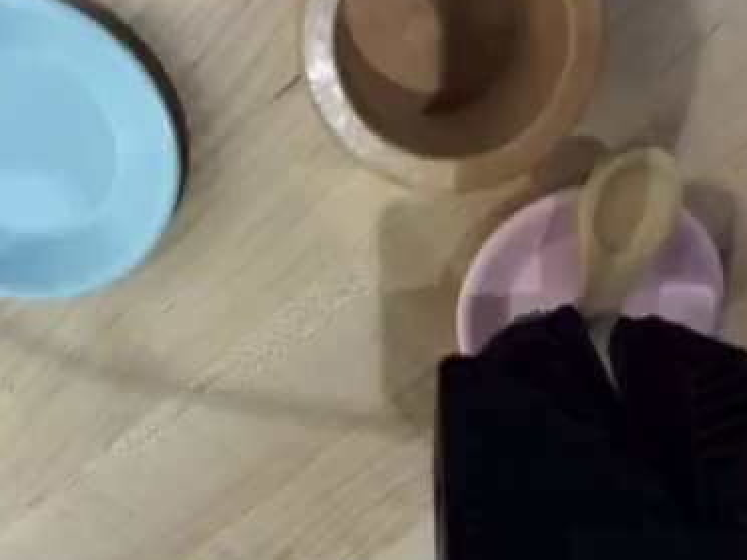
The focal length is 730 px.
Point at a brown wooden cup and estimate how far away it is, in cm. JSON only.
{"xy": [450, 43], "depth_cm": 18.5}
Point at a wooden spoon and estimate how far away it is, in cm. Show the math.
Location: (625, 213)
Edge pixels: (630, 145), (630, 292)
Size in pixels = 292 - 145 = 147 px
Physical size ≈ 4.2 cm
Distance from the camera = focal length * physical size / size in pixels = 730 * 4.2 / 147 = 20.9 cm
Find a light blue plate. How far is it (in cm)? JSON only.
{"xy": [5, 133], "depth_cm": 18.5}
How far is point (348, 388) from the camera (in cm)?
22.8
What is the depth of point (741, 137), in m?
0.208
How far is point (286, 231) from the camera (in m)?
0.206
